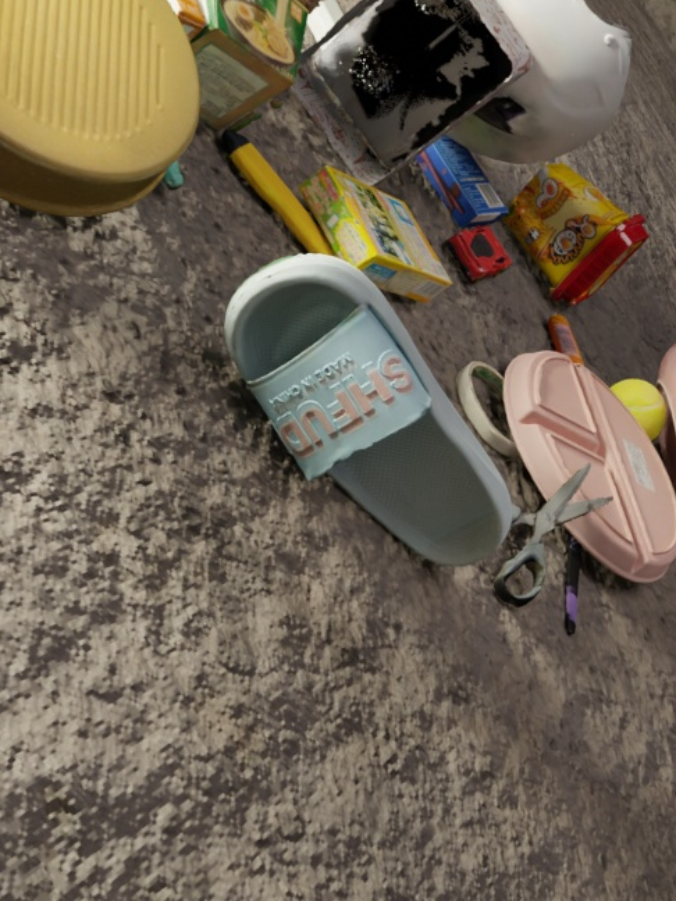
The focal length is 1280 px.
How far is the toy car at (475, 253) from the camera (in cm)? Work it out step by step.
Opposite edges: (464, 228), (493, 276)
Actual size: about 5.3 cm
Size in the image = sqrt((493 - 464)^2 + (276 - 228)^2) = 56 px
Depth = focal length * actual size / size in the image = 1280 * 5.3 / 56 = 121.1 cm
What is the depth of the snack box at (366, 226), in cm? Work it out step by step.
Opposite edges: (330, 165), (415, 301)
Actual size: about 12.6 cm
Size in the image = sqrt((415 - 330)^2 + (301 - 165)^2) = 160 px
Depth = focal length * actual size / size in the image = 1280 * 12.6 / 160 = 100.8 cm
